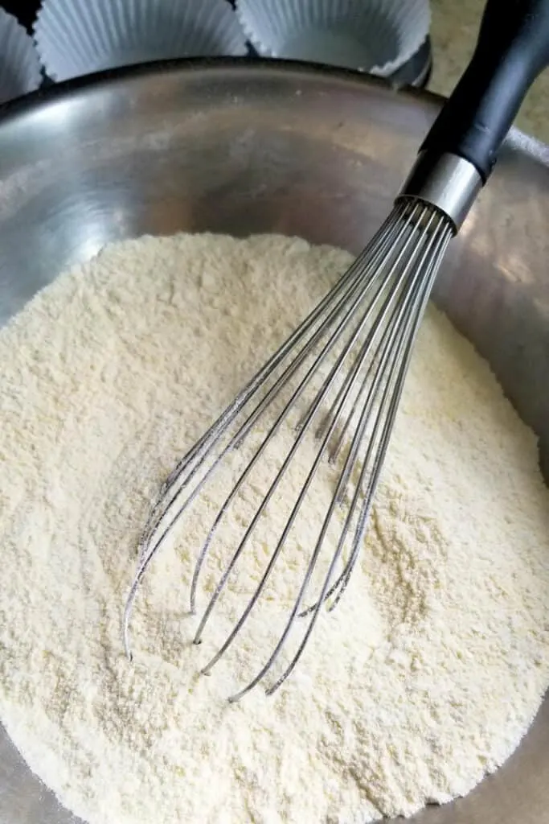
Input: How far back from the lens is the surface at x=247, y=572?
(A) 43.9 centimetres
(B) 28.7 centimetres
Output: A
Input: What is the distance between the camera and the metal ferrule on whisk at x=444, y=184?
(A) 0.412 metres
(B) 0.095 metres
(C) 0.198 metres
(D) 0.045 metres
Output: A
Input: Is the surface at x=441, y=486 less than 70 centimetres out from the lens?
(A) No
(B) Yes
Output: B
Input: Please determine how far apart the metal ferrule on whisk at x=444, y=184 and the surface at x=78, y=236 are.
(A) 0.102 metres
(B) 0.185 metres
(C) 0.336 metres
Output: B
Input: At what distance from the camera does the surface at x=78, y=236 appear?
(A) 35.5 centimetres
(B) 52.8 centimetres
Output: B
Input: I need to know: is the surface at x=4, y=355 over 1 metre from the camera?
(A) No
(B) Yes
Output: A
